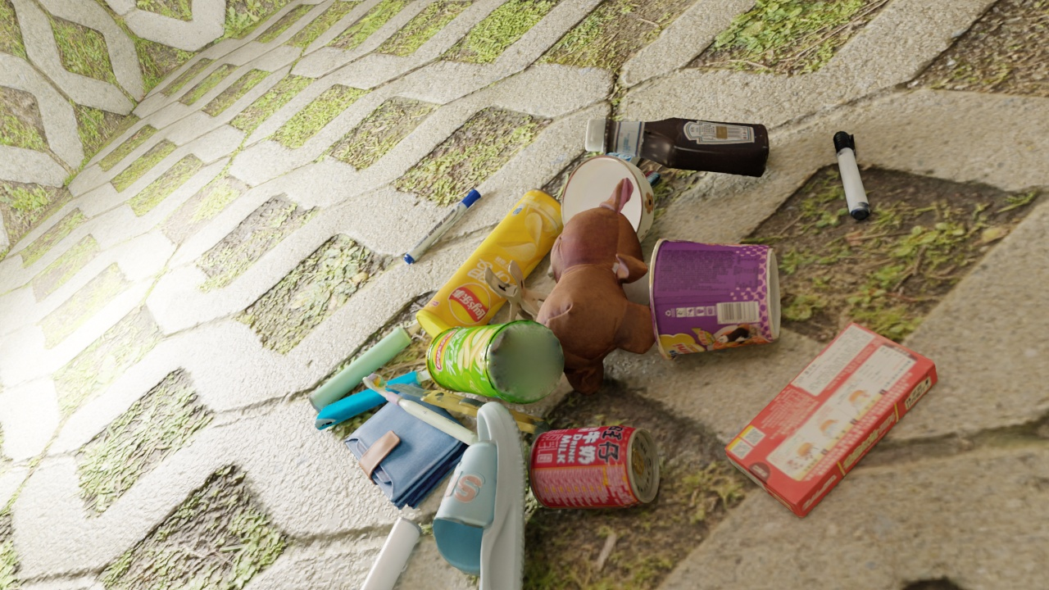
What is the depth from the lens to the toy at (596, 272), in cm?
74.2
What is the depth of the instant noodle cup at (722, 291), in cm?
66.8
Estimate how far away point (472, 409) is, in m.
0.749
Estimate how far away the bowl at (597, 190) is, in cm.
84.4
